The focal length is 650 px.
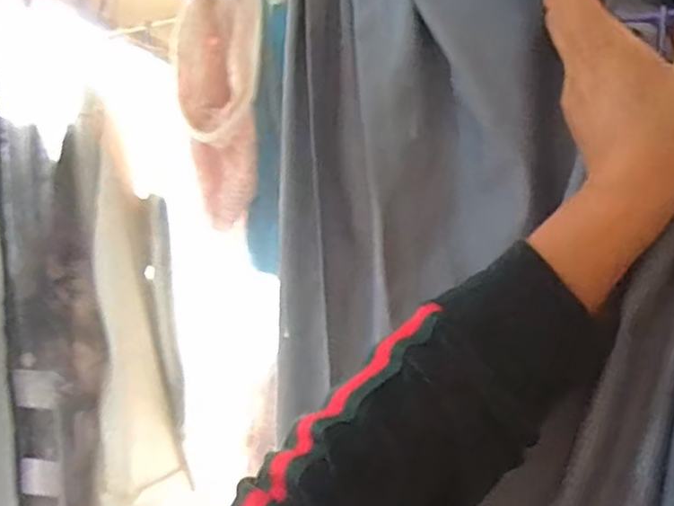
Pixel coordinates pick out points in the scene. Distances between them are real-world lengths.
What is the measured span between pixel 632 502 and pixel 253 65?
0.525 meters

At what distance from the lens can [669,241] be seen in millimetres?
355

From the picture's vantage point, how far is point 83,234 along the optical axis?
0.763 metres

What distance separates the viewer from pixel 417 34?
0.435 metres

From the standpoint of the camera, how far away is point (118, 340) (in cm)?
73.5

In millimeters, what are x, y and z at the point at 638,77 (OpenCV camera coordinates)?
(154, -90, 332)

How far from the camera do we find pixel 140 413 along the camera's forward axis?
29.42 inches

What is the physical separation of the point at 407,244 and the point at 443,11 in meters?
0.156

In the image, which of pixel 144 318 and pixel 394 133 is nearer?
pixel 394 133

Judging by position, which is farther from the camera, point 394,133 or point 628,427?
point 394,133

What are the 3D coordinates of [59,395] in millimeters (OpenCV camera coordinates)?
(-337, 172, 799)

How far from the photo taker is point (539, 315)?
337mm

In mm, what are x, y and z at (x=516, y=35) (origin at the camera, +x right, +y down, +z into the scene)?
(114, -138, 410)

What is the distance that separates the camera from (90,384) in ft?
2.546

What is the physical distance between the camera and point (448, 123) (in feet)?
1.458

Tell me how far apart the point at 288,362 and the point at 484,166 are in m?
0.221

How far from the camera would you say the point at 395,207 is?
445 millimetres

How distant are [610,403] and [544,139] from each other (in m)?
0.167

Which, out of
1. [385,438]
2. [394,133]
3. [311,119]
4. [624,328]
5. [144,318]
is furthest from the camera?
[144,318]

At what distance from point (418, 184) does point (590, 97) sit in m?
0.129

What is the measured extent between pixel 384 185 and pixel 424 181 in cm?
2.9

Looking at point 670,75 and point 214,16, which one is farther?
point 214,16

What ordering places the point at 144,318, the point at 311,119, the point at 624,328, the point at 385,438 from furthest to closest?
the point at 144,318, the point at 311,119, the point at 624,328, the point at 385,438
